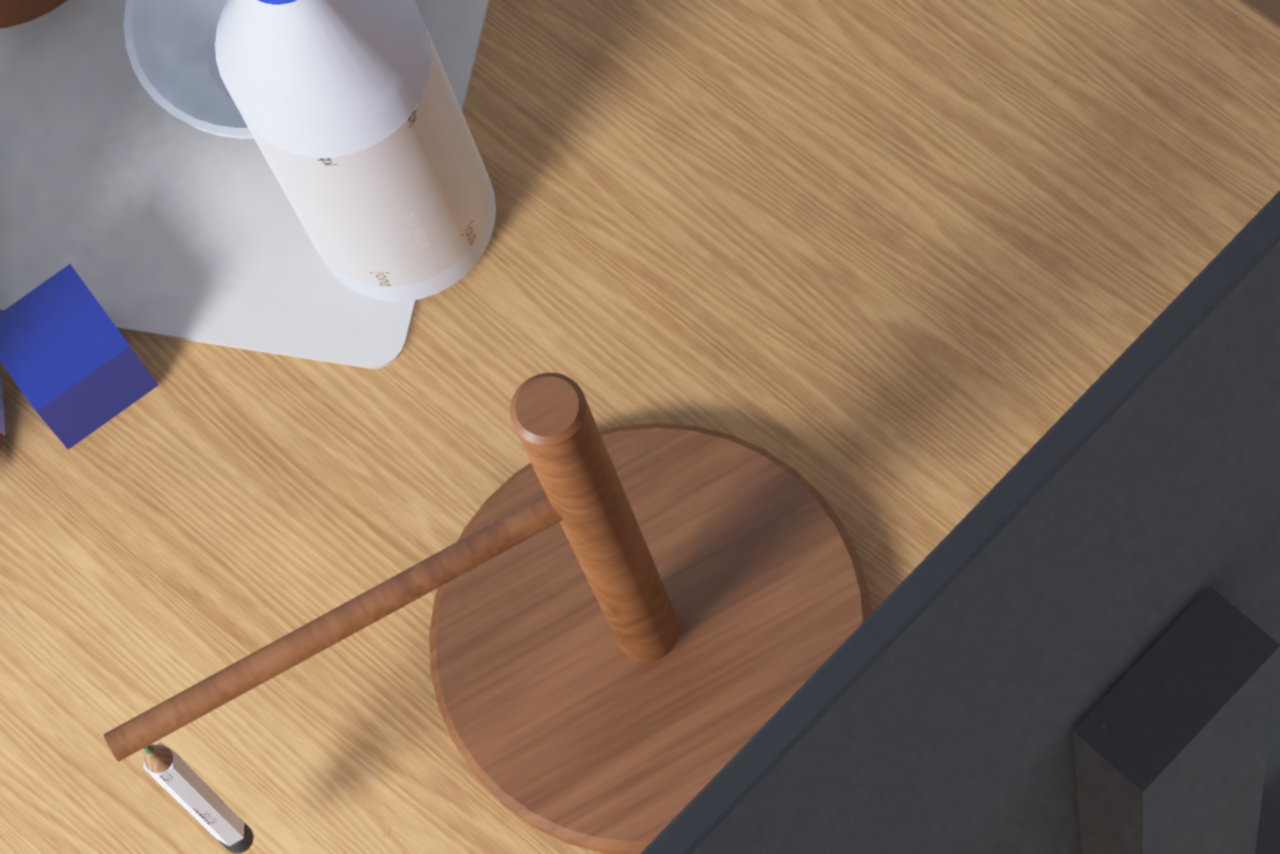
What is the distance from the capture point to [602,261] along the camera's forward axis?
4.398 ft

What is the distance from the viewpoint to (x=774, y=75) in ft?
4.45

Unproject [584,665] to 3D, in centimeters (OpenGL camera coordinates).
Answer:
(-2.0, -8.4, -127.3)

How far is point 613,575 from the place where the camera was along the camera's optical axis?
3.861ft

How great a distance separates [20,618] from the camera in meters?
1.32

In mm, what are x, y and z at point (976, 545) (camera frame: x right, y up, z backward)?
(72, -25, -776)

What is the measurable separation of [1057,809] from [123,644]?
1.363 feet

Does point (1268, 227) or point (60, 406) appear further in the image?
point (60, 406)

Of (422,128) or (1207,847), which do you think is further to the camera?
(422,128)

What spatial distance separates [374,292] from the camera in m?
1.34

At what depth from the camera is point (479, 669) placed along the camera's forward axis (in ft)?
4.19

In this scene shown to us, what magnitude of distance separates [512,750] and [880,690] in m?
0.49

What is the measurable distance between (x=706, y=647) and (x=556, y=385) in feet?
0.76

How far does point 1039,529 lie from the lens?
802 mm

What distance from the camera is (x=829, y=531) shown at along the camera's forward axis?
127.8 cm

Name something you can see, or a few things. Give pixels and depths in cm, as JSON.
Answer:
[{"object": "pencil", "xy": [197, 798], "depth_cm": 118.1}]

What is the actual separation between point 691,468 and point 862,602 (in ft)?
0.26

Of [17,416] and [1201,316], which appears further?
[17,416]
